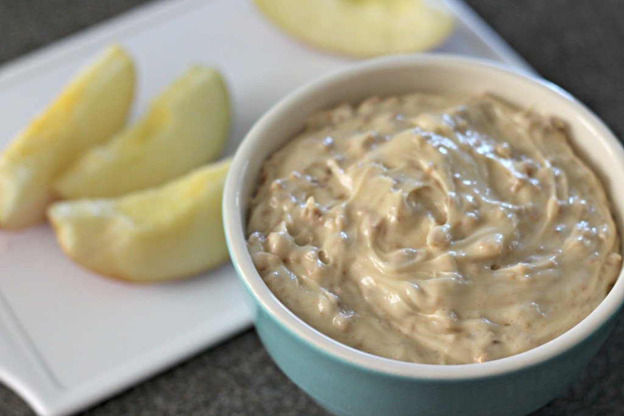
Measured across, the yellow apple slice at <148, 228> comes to 31 millimeters.
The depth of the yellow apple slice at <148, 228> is 389 millimeters.
